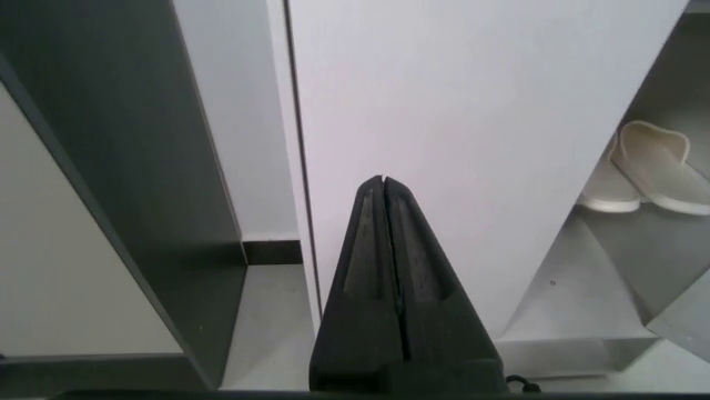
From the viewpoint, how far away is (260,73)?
1.722 feet

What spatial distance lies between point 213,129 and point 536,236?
0.49 m

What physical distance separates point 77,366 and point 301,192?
0.53 m

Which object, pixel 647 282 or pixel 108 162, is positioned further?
pixel 647 282

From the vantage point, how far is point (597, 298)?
56.6 cm

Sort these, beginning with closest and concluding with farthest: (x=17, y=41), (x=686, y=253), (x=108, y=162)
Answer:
(x=17, y=41)
(x=108, y=162)
(x=686, y=253)

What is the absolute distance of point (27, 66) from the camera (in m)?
0.26

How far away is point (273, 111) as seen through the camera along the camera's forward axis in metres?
0.57

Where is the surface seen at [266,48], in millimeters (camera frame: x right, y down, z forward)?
(-122, -220, 502)

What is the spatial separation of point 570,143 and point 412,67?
15.1cm

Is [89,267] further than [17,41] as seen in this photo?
Yes

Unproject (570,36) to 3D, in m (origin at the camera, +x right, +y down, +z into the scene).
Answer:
(0.143, -0.112, 0.236)

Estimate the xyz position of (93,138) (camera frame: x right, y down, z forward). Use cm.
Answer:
(-23.5, -6.1, 32.2)

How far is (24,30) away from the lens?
0.832ft

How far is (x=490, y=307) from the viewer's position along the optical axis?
0.45 meters

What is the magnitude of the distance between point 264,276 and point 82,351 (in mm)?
336

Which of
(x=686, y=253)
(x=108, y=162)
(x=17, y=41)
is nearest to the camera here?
(x=17, y=41)

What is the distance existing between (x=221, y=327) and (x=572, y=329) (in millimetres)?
568

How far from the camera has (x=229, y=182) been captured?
0.66 meters

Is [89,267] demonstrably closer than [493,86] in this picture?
No

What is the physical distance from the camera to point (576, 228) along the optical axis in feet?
2.19

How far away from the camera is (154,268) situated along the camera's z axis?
0.42 m

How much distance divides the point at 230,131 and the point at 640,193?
0.58m
